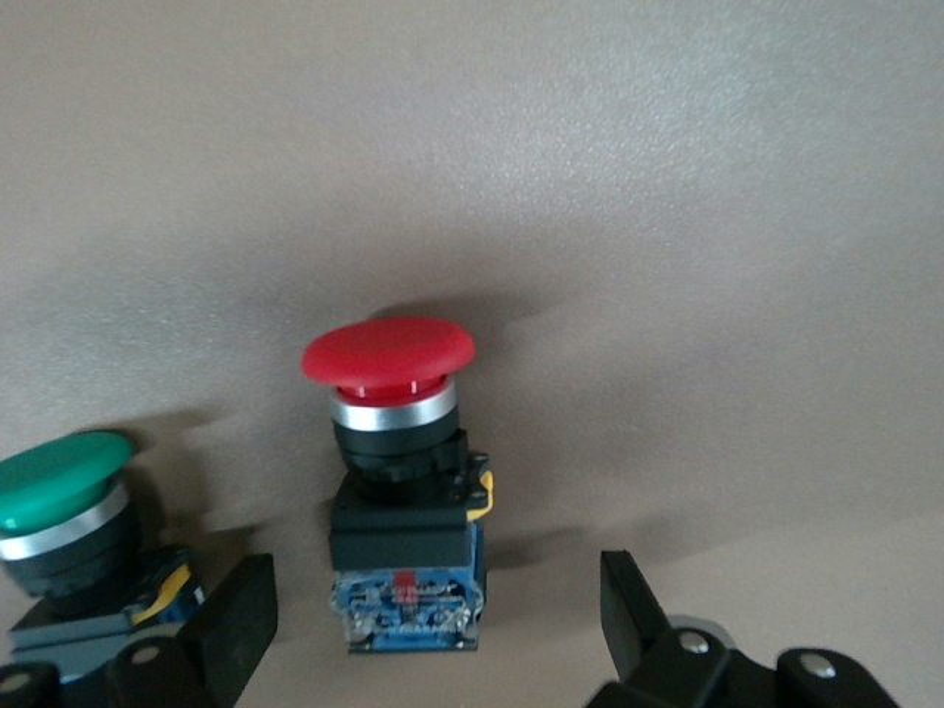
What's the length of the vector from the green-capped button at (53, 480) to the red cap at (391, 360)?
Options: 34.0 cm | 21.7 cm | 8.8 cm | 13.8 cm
8.8 cm
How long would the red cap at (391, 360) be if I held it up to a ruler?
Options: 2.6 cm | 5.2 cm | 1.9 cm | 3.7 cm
3.7 cm
